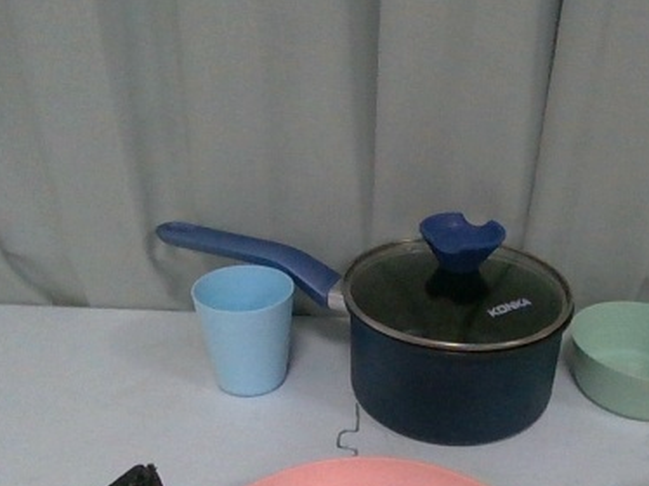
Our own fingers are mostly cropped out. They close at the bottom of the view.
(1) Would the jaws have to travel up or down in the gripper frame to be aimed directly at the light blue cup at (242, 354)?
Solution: down
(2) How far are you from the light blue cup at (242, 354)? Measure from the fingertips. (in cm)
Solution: 43.4 cm
